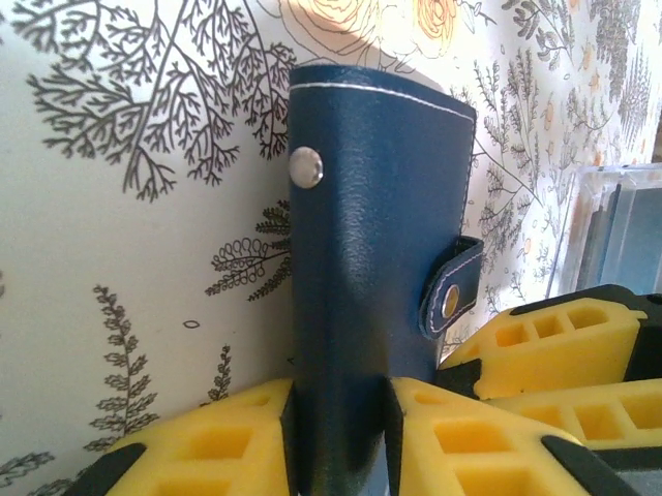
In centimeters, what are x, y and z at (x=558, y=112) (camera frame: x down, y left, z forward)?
(-7.3, -12.0, 21.4)

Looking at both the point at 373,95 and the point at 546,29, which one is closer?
the point at 373,95

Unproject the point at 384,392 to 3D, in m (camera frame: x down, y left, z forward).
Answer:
(0.032, -0.011, 0.091)

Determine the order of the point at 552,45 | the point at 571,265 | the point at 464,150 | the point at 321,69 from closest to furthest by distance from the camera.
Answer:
1. the point at 321,69
2. the point at 464,150
3. the point at 552,45
4. the point at 571,265

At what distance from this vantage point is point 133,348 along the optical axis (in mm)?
69

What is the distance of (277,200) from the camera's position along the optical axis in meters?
0.087

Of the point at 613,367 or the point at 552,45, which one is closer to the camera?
the point at 613,367

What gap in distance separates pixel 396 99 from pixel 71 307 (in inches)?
2.52

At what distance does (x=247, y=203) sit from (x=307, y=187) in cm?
1.8

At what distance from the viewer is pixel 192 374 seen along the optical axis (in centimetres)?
7.9

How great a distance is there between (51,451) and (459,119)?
0.105m

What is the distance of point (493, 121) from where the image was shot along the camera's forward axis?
0.159 m

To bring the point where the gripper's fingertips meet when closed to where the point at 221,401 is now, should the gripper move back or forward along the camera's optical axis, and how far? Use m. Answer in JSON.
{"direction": "back", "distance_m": 0.017}

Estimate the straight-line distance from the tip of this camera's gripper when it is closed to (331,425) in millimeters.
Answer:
12

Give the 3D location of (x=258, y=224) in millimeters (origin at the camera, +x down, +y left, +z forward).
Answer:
(-5, 16, 84)

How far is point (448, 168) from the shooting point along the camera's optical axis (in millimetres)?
99

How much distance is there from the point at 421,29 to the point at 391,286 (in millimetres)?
78

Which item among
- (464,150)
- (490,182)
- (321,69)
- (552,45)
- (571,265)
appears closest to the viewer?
(321,69)

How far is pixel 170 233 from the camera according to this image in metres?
0.071

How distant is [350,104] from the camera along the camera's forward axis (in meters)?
0.066

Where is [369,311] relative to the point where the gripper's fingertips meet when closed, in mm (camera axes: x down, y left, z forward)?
(-22, -5, -13)

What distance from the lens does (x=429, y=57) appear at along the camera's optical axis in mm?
120

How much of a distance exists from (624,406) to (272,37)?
11.7 cm

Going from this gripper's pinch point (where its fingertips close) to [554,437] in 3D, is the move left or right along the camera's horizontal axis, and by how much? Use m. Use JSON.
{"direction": "right", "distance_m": 0.033}

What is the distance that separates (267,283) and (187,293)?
19 millimetres

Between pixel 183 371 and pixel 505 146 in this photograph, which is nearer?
pixel 183 371

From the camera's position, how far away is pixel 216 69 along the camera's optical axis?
7.2 centimetres
